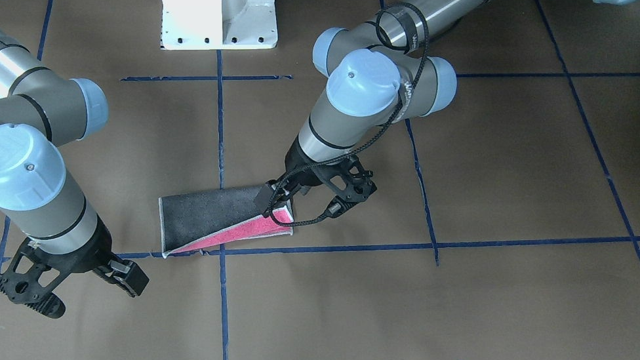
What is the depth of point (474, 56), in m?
1.06
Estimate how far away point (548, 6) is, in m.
1.13
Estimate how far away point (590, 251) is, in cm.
86.6
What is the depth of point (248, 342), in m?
0.77
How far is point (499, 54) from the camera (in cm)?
106.6
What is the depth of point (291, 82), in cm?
100.0
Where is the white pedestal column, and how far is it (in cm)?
(208, 3), 100.5 cm
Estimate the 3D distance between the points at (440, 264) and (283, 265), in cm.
29.5
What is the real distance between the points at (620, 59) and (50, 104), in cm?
124.9
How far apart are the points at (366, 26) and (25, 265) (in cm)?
70.4
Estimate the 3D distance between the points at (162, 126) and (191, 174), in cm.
12.7
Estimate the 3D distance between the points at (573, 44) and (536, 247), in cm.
54.9
